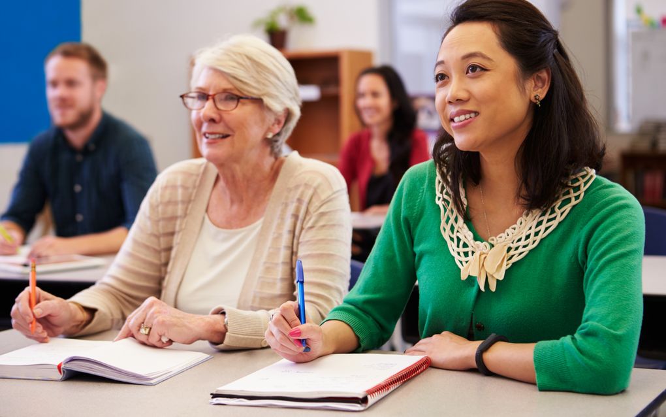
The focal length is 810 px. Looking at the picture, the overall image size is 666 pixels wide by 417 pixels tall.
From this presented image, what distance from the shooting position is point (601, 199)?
153cm

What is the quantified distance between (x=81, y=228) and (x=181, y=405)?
2.52 metres

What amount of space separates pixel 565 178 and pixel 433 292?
35 cm

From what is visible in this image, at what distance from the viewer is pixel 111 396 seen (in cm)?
143

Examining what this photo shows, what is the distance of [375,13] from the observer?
648 centimetres

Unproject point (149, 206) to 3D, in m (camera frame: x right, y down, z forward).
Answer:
(-0.51, -0.01, 2.23)

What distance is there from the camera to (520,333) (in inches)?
61.8

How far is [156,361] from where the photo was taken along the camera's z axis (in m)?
1.62

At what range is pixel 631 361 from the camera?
1357 mm

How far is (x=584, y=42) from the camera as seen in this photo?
701 centimetres

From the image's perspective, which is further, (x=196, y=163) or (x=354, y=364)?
(x=196, y=163)

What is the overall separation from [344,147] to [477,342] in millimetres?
3759

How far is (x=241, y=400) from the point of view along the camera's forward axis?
136 centimetres

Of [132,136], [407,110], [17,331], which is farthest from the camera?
[407,110]

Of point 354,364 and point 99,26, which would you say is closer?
point 354,364

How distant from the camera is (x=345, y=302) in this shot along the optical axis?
174 cm

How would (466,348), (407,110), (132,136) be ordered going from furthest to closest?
1. (407,110)
2. (132,136)
3. (466,348)

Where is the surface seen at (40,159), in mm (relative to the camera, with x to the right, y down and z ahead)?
(-1340, -226, 3688)

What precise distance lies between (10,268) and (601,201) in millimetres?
2051

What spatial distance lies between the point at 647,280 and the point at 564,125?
853 millimetres

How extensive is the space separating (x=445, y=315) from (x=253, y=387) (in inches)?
18.0

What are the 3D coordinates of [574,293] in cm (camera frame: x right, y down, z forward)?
(46, 16, 154)

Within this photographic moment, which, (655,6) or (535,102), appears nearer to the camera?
(535,102)
